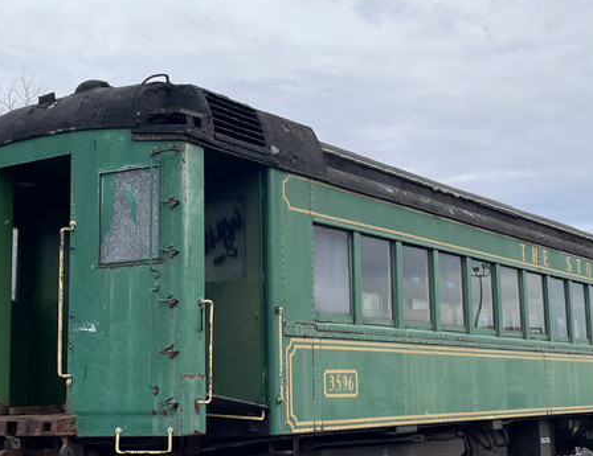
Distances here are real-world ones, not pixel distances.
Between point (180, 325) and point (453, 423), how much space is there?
3.89 m

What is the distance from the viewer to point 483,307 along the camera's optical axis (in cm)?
992

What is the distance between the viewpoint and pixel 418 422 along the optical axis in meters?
8.49

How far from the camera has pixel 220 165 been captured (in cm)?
754

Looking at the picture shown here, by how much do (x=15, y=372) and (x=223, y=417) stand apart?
2061 millimetres

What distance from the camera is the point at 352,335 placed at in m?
7.86

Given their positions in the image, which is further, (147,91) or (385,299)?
(385,299)

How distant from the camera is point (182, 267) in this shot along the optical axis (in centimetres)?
649

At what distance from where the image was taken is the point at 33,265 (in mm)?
8059

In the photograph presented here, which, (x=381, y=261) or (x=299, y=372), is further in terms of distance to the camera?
(x=381, y=261)

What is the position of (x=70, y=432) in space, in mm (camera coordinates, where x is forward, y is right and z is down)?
(6467, -1568, 1424)

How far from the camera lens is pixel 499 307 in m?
10.2

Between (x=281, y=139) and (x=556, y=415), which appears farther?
(x=556, y=415)

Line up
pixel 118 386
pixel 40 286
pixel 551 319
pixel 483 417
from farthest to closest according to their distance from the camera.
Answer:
pixel 551 319 > pixel 483 417 > pixel 40 286 > pixel 118 386

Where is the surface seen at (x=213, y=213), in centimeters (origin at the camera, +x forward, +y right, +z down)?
(771, -69, -12)

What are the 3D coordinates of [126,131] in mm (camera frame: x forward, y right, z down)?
(6827, -1252, -711)

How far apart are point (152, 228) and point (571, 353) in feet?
22.1

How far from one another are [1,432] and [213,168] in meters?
2.61

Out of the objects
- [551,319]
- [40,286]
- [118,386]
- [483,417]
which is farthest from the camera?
[551,319]

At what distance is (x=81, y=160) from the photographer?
6.96m

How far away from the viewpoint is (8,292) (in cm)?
745

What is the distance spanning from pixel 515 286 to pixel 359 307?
3290 millimetres

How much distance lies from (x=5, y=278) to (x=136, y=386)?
1.74 metres
